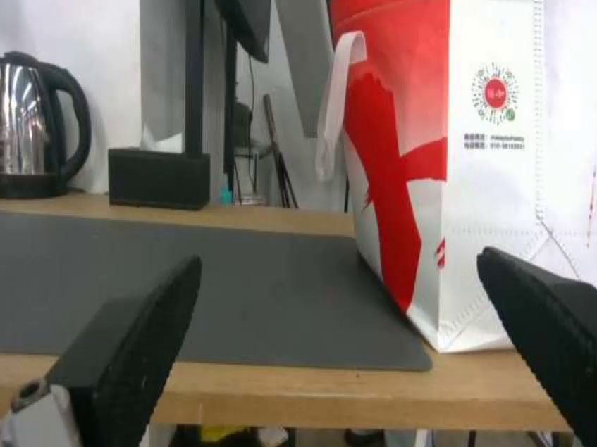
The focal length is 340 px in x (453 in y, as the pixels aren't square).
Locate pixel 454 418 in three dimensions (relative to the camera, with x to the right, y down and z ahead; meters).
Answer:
(0.123, 0.115, 0.260)

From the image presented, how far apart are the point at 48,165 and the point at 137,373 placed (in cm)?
88.5

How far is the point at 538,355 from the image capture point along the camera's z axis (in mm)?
90

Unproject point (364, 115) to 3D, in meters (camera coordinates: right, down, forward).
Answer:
(0.073, -0.088, 0.366)

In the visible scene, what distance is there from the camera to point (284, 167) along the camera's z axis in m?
2.934

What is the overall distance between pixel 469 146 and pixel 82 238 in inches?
22.32

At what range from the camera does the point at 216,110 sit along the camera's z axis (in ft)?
4.306

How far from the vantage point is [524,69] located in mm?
302

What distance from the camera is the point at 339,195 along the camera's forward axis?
3.127 metres

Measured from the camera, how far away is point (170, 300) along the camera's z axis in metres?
0.098

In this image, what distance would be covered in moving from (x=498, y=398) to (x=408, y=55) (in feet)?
0.787

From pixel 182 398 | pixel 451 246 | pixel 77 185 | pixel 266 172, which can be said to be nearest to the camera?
pixel 182 398

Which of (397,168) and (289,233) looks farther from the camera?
(289,233)

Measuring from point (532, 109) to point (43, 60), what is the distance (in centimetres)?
102.0

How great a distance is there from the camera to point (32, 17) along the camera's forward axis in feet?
2.715

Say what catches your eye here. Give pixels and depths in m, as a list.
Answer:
- black tissue box (159,179): 0.784 m
- kettle (22,127): 0.735 m

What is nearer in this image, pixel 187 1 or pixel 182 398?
pixel 182 398

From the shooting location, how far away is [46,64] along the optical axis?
0.770 m
